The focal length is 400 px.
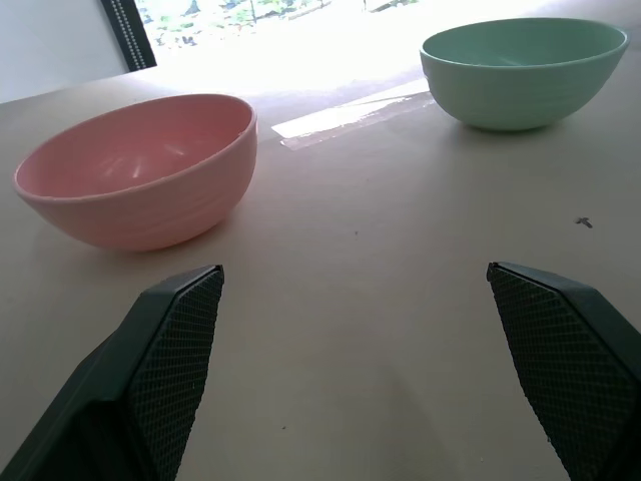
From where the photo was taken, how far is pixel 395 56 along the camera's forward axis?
1.564 ft

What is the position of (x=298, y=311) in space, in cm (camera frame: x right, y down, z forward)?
(-0.9, 3.0, 17.6)

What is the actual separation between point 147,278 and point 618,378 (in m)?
0.20

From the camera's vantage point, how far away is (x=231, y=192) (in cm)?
21.9

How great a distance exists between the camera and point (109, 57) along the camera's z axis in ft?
2.46

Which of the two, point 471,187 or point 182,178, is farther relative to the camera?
point 471,187

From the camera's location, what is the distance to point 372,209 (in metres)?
0.23

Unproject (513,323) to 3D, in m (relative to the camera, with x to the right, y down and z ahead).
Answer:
(0.045, 0.019, 0.092)

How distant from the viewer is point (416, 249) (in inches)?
7.79

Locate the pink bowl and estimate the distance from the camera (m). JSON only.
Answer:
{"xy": [141, 168], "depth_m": 0.288}

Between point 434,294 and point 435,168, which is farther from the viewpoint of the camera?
point 435,168

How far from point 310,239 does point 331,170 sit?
0.08 m

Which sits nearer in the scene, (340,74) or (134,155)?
(134,155)

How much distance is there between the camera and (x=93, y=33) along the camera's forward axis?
72.5cm

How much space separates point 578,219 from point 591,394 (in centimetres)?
15.9

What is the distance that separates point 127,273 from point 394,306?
14.3 centimetres

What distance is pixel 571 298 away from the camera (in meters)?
0.07

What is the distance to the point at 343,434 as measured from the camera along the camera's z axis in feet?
0.42
